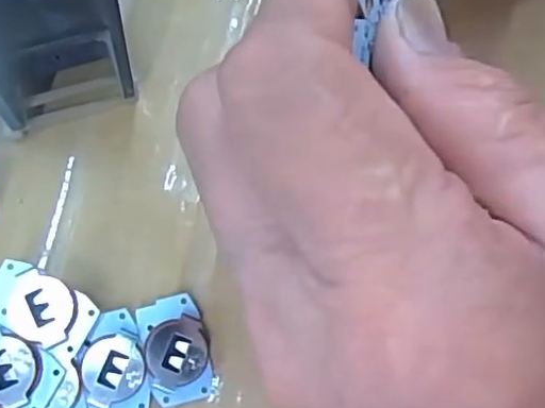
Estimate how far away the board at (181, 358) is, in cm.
18.0
